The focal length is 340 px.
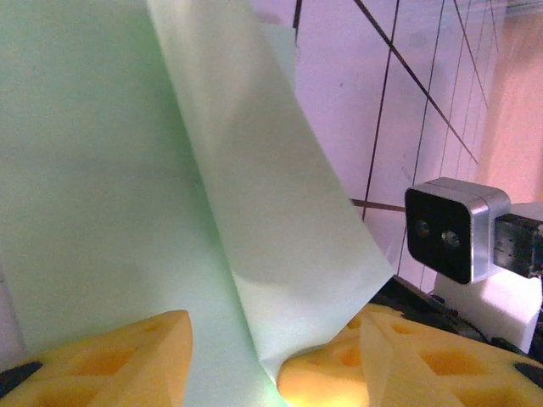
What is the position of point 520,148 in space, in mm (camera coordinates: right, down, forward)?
(468, -106, 620)

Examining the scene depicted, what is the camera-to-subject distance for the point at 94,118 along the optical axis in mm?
77

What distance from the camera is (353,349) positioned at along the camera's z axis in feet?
0.465

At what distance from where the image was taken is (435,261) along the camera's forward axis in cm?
16.6

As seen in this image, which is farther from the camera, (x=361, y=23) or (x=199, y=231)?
(x=361, y=23)

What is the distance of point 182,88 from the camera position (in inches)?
3.69

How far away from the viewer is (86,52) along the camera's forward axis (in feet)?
0.242

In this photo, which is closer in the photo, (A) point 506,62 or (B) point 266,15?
(B) point 266,15

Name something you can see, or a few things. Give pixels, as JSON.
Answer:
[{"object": "paper", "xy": [280, 213]}]

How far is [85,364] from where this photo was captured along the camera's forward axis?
2.68 inches

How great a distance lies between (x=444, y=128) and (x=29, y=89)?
1.231ft

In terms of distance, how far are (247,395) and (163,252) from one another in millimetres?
83

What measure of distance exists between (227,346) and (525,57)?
2.541 ft

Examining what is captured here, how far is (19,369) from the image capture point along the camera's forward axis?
6.1 cm

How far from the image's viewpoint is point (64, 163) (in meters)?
0.074

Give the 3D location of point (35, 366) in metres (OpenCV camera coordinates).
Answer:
(-0.044, 0.030, 0.062)

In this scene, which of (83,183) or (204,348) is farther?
(204,348)

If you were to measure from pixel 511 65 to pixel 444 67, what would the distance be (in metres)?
0.454
